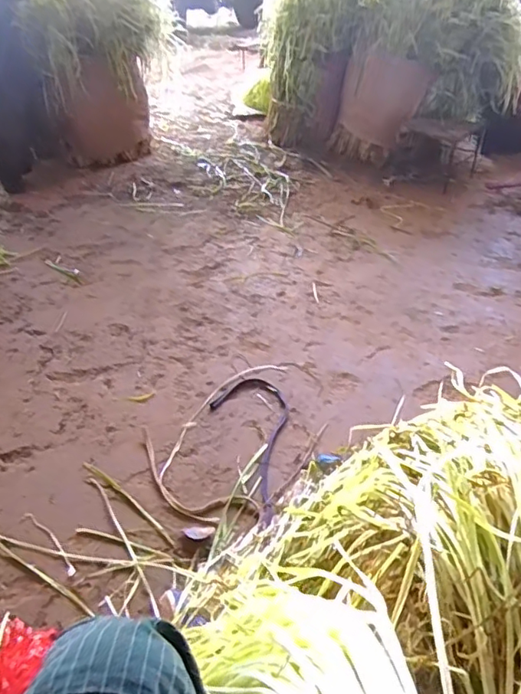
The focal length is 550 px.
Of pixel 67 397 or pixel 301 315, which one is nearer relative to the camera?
pixel 67 397

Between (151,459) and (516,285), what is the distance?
110.4 cm

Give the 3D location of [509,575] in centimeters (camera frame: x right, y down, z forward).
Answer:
(19.0, 17.4, 42.0)

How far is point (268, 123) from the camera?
2544 millimetres

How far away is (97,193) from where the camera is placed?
7.104 feet

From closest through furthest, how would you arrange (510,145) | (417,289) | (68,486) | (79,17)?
(68,486) < (417,289) < (79,17) < (510,145)

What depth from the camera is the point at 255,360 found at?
1.332 m

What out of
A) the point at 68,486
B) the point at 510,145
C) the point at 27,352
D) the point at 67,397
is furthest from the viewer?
the point at 510,145

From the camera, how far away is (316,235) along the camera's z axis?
1822mm

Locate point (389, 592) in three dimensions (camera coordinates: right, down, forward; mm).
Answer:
(107, 204, 458)

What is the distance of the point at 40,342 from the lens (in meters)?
1.388

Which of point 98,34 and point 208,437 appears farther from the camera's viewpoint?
point 98,34

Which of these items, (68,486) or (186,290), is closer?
(68,486)

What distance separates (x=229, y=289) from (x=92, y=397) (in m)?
0.530

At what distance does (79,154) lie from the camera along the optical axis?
2.359m

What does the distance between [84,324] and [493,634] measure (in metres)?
1.242

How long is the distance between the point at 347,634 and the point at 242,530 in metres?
0.579

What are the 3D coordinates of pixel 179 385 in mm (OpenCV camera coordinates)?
(-183, 87, 1245)

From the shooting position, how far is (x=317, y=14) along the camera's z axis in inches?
83.91

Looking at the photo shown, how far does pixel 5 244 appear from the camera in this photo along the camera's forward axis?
1785 millimetres

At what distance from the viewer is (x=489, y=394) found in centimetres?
68.2

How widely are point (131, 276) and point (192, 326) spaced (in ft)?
1.071

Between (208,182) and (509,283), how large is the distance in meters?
1.215
